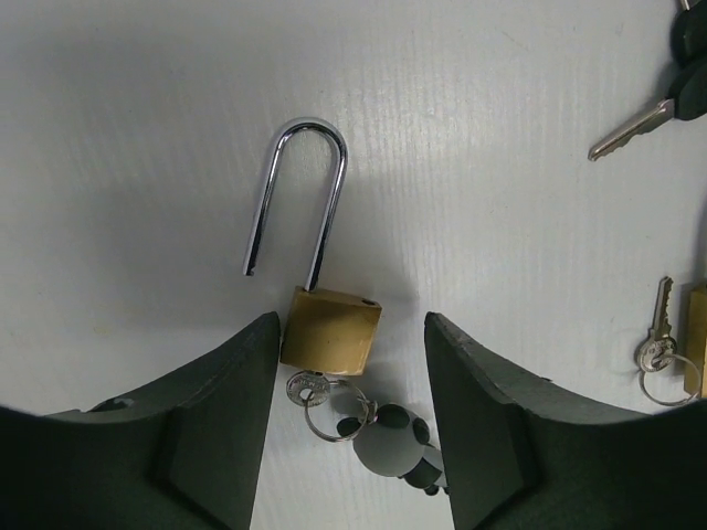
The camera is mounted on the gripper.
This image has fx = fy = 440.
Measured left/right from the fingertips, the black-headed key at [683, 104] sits 0.112 m to the right.
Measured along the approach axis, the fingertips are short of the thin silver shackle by 0.037 m.
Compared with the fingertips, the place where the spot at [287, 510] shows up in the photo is lower.
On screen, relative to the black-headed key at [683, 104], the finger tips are lower.
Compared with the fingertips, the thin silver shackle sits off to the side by 0.015 m to the left.
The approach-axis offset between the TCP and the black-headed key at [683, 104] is 0.055 m.
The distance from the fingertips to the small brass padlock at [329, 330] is 0.012 m.
